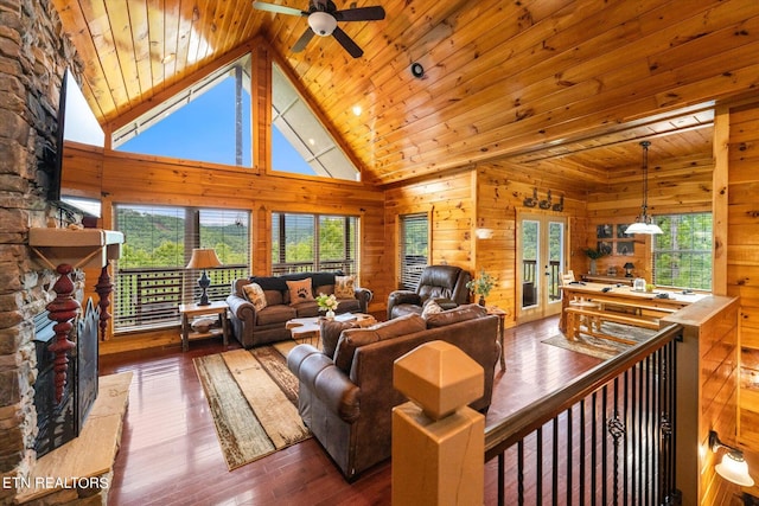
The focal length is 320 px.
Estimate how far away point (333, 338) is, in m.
2.373
